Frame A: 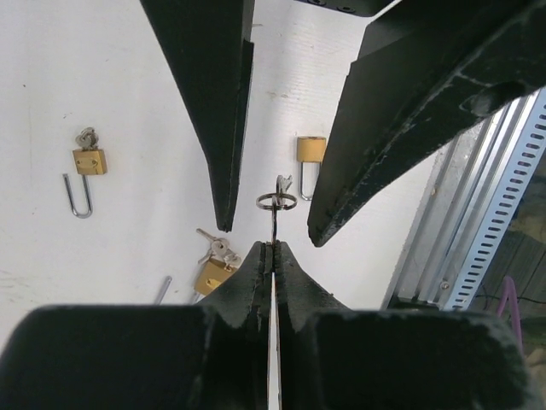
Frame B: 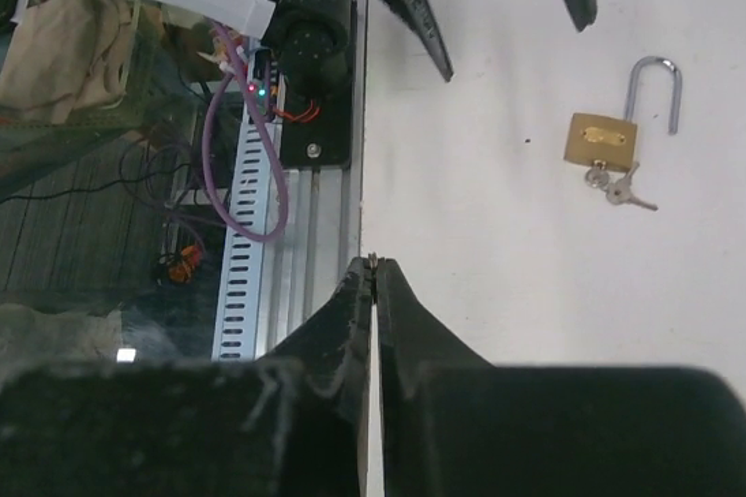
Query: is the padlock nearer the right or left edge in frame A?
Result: left
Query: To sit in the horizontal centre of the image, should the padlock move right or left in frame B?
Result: left
